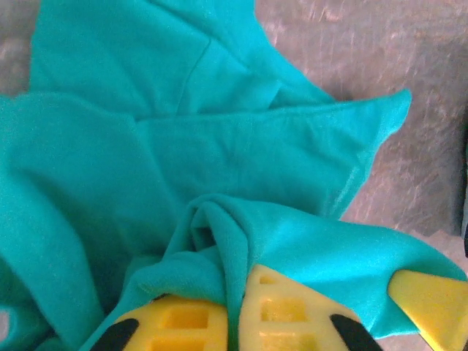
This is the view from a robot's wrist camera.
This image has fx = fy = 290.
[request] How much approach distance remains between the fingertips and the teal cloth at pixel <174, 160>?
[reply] About 5.4 cm, forward only.
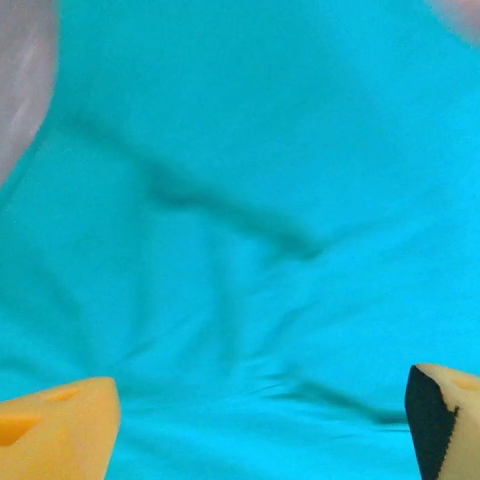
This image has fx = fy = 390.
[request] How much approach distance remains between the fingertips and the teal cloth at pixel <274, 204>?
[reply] About 12.4 cm, forward only.
